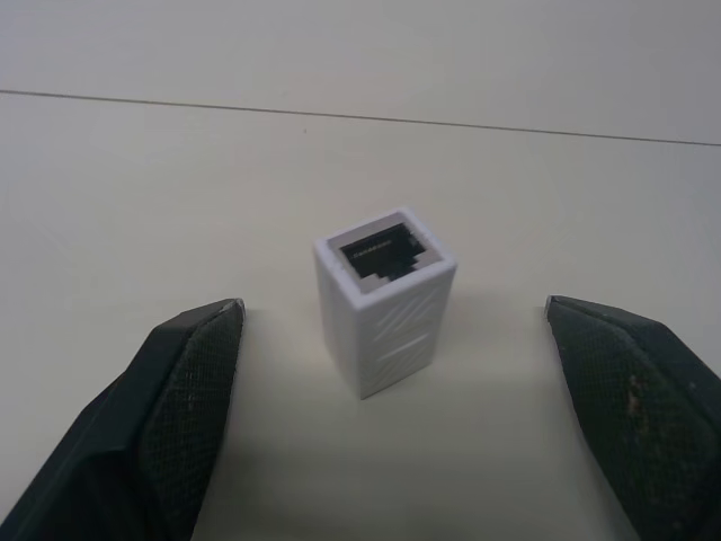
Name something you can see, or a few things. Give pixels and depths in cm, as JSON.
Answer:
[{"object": "upright white coupler", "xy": [383, 296], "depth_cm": 7.8}]

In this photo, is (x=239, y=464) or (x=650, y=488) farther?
(x=239, y=464)

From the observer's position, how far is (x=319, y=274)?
91 millimetres

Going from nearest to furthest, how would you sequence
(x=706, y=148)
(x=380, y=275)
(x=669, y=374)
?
(x=669, y=374) → (x=380, y=275) → (x=706, y=148)

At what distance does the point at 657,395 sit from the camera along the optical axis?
63 mm

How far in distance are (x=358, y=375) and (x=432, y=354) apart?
0.020m

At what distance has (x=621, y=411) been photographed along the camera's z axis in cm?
7.1

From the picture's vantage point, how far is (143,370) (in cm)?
6.5

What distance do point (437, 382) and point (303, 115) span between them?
11.2 cm

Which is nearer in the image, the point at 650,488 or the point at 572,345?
the point at 650,488

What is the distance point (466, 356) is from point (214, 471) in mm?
61

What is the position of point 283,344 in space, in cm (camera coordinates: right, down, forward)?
(-1.9, 1.7, 10.7)

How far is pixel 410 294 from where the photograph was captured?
8.2 centimetres

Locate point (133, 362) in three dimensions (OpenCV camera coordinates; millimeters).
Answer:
(-34, 14, 67)

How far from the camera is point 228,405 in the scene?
3.44 inches

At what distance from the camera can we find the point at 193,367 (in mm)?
71

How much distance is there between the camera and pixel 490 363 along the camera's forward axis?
0.106 meters

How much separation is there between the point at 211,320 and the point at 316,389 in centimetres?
3.0
